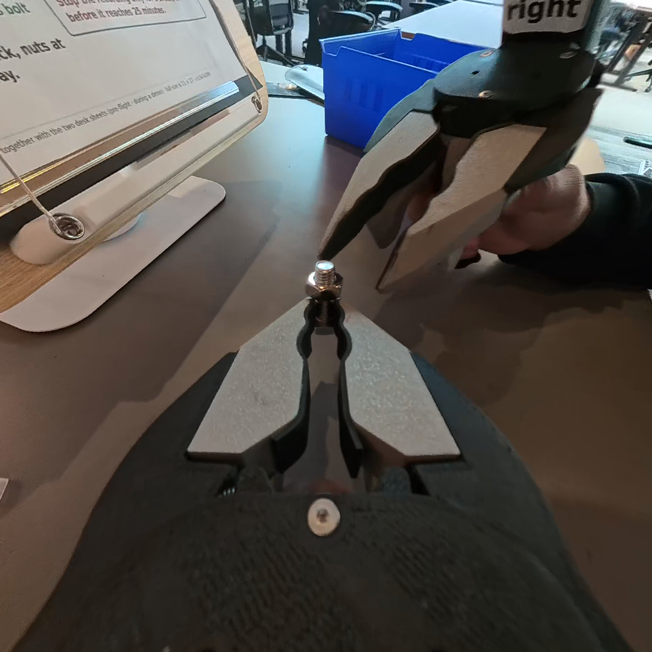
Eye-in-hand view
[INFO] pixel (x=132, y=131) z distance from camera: 16.0 cm
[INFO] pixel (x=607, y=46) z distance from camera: 368.6 cm
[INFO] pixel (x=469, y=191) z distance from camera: 11.7 cm
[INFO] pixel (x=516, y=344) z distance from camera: 21.9 cm
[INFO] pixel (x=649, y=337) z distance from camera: 23.5 cm
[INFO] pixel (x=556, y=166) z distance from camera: 11.7 cm
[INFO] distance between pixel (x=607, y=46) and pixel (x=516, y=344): 629.3 cm
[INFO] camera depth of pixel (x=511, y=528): 5.2 cm
